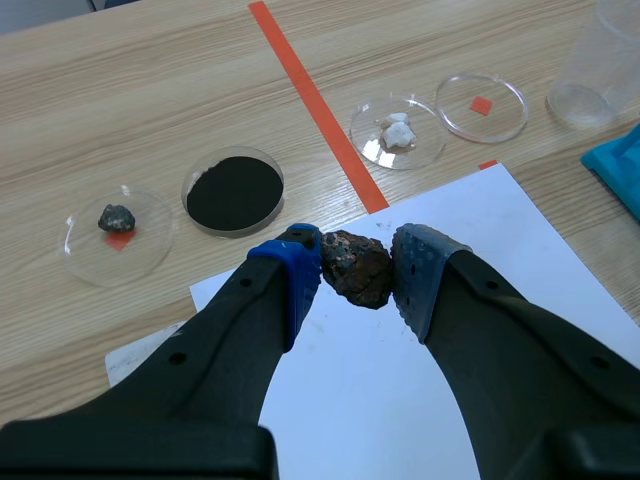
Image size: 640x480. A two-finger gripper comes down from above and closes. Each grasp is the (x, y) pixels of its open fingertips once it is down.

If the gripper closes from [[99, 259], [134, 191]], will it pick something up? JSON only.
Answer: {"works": true}

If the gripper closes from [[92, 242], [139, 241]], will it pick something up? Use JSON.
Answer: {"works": false, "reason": "slips"}

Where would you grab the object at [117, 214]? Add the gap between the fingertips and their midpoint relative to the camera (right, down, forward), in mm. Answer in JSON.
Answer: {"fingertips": [[113, 245], [126, 203]], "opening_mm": 40, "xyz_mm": [-168, -19, 324]}

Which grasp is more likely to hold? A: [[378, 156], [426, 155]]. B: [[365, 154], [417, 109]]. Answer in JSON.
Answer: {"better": "B", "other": "misses"}

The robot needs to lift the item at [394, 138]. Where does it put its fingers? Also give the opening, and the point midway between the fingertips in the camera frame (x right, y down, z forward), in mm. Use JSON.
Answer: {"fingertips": [[368, 139], [425, 135]], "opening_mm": 54, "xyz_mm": [69, -103, 369]}

